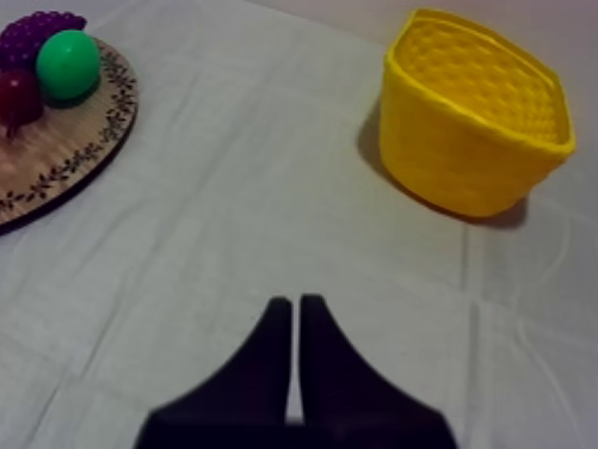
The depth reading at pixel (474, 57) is 47 cm.
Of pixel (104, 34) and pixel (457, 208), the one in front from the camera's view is pixel (457, 208).
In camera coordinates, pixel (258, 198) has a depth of 36 cm.
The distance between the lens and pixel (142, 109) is 40 cm.
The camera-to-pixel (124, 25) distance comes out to 50 cm.
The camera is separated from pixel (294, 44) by 54 cm.
